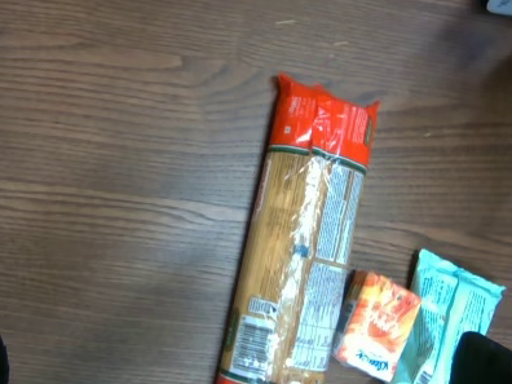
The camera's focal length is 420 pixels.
Q1. How much length does the barcode seen at (251, 353) have? Round it.
A1. 4 cm

Q2. At what distance from the camera does the barcode seen at (251, 353) appear? Round it.
A2. 32 cm

Q3. Is the barcode seen at (251, 353) small enough across to fit a 1 cm opening? Yes or no?
A3. no

